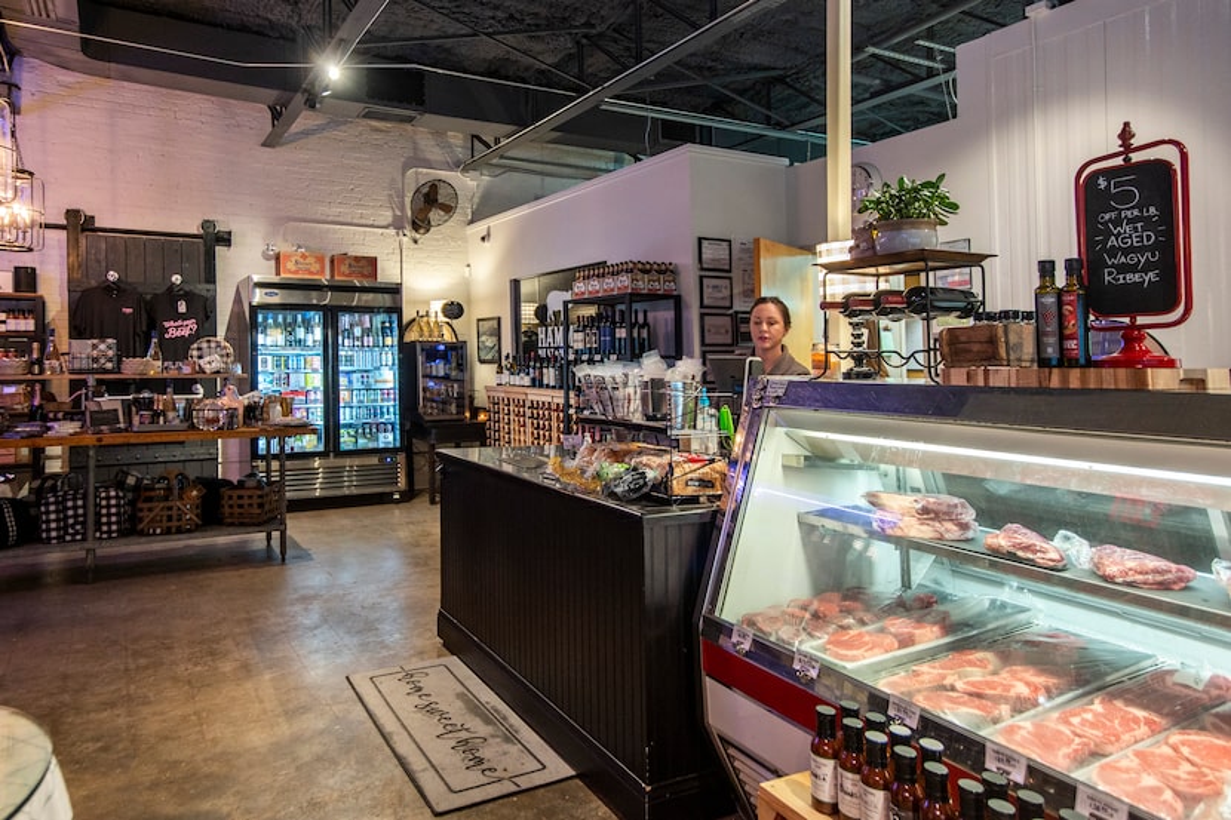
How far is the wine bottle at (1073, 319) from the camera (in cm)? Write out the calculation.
Edge pixels: (1070, 257), (1076, 366)
True span ≈ 25.2 cm
Span in the image = sqrt((1076 - 1070)^2 + (366 - 257)^2) = 109 px
Focal length ≈ 830 px
Depth = focal length * true span / span in the image = 830 * 25.2 / 109 = 191.9 cm
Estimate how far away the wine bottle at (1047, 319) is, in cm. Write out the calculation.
Edge pixels: (1046, 259), (1048, 367)
True span ≈ 25.5 cm
Span in the image = sqrt((1048 - 1046)^2 + (367 - 259)^2) = 108 px
Depth = focal length * true span / span in the image = 830 * 25.5 / 108 = 196.0 cm
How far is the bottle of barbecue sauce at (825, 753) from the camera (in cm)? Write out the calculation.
Edge pixels: (824, 704), (823, 814)
True span ≈ 23.5 cm
Span in the image = sqrt((824 - 823)^2 + (814 - 704)^2) = 110 px
Depth = focal length * true span / span in the image = 830 * 23.5 / 110 = 177.3 cm
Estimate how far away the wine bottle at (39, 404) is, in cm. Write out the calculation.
Edge pixels: (39, 383), (37, 421)
True span ≈ 35.3 cm
Span in the image = sqrt((39 - 37)^2 + (421 - 383)^2) = 38 px
Depth = focal length * true span / span in the image = 830 * 35.3 / 38 = 771.0 cm
